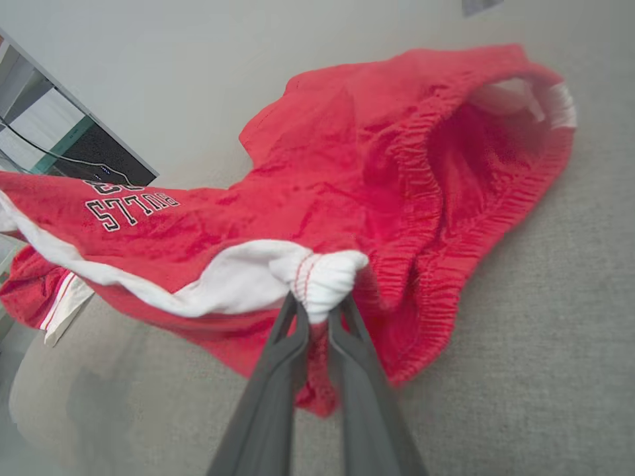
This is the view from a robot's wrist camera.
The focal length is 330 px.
Input: Identify whichever of the surface at (507, 254) and the surface at (79, 41) lies farther from the camera.
Output: the surface at (79, 41)
Input: Need depth of the surface at (408, 219) from the camera.
Output: roughly 173 millimeters
Input: Quick one: how much further out is the surface at (180, 410) than the surface at (592, 277)?
Output: roughly 82 millimeters
Input: depth of the surface at (138, 244)
Output: roughly 221 millimeters
